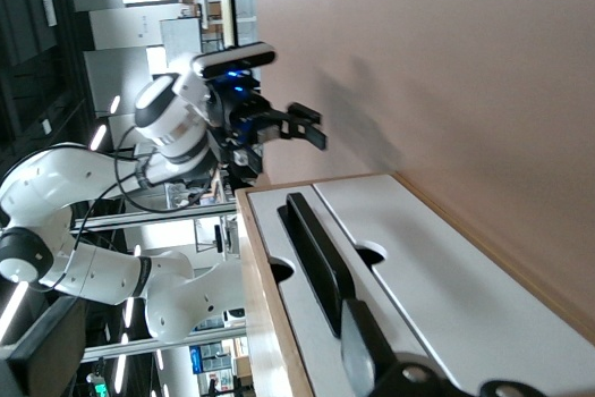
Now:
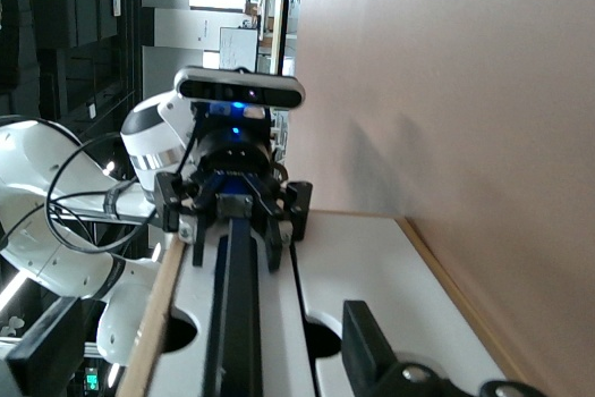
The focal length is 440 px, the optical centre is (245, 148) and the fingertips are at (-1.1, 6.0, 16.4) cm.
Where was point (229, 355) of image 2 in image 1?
[332, 262]
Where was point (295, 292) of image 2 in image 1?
[341, 232]
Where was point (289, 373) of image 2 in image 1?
[360, 275]
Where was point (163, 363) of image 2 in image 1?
[282, 286]
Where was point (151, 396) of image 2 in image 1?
[286, 303]
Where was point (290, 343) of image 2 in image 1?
[352, 261]
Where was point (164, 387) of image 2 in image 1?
[291, 297]
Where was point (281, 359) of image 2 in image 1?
[351, 269]
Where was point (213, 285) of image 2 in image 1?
[288, 236]
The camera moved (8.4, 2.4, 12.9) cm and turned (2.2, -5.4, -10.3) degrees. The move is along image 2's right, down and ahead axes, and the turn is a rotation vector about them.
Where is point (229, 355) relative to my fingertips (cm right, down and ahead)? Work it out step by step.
Same point in image 1: (332, 262)
Lens distortion: small
With the camera's turn undone = (332, 262) rotated by (-2.2, 5.4, 10.3) degrees = (353, 301)
Parallax in x = 353 − 229 = 124 px
Pixels from centre = 353 − 245 = 108 px
Depth = (focal length × move right − pixels from centre × move ahead) / parallax = (440 × 8.4 − 108 × 12.9) / 124 = (3696 − 1393.2) / 124 = 2302.8 / 124 = 18.6 cm
Right of the camera = (x − centre x) × depth / focal length = (229 − 245) × 18.6 / 440 = -0.7 cm
Down from the camera = (y − centre y) × depth / focal length = (355 − 148) × 18.6 / 440 = 8.8 cm
From the fingertips = (right, down, depth) − fingertips = (-0.7, 8.8, 18.6) − (-1.1, 6.0, 16.4) = (0.4, 2.8, 2.2) cm
Between the fingers? no
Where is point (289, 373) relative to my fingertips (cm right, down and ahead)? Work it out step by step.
Same point in image 1: (360, 275)
Lens distortion: small
With the camera's turn undone = (360, 275) rotated by (-2.2, 5.4, 10.3) degrees = (380, 320)
Parallax in x = 380 − 289 = 91 px
Pixels from centre = 380 − 245 = 135 px
Depth = (focal length × move right − pixels from centre × move ahead) / parallax = (440 × 8.4 − 135 × 12.9) / 91 = (3696 − 1741.5) / 91 = 1954.5 / 91 = 21.5 cm
Right of the camera = (x − centre x) × depth / focal length = (289 − 245) × 21.5 / 440 = 2.1 cm
Down from the camera = (y − centre y) × depth / focal length = (373 − 148) × 21.5 / 440 = 11.0 cm
From the fingertips = (right, down, depth) − fingertips = (2.1, 11.0, 21.5) − (-1.1, 6.0, 16.4) = (3.2, 5.0, 5.1) cm
Between the fingers? no
